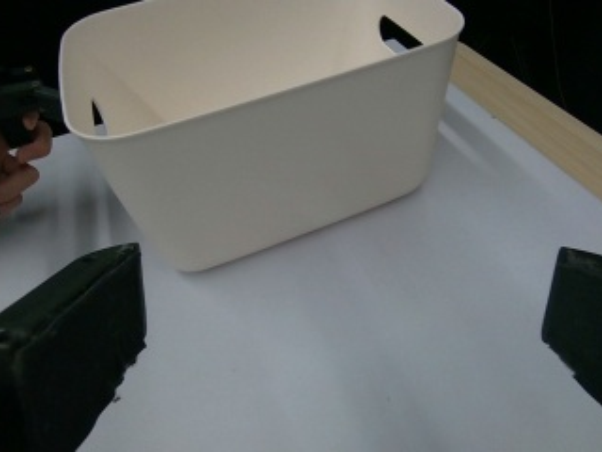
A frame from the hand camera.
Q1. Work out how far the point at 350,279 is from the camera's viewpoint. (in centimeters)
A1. The point at 350,279 sits about 31.6 centimeters away.

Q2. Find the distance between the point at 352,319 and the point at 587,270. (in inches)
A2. Roughly 9.1 inches in a straight line.

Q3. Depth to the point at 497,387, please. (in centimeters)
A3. Close to 25.4 centimeters.

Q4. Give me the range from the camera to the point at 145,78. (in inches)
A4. Around 14.5 inches.

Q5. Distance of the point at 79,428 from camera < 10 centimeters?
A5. Yes

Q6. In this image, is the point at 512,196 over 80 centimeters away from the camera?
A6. No

